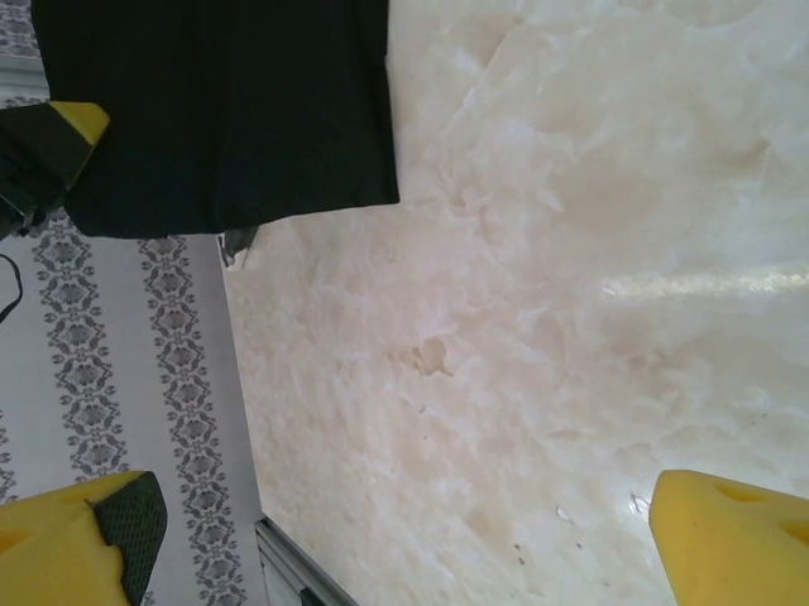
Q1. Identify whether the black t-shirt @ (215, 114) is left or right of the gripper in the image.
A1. Left

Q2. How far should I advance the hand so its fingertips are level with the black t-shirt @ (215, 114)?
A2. 34.6 cm

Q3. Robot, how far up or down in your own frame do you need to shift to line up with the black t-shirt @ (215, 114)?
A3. Up: 4.1 cm

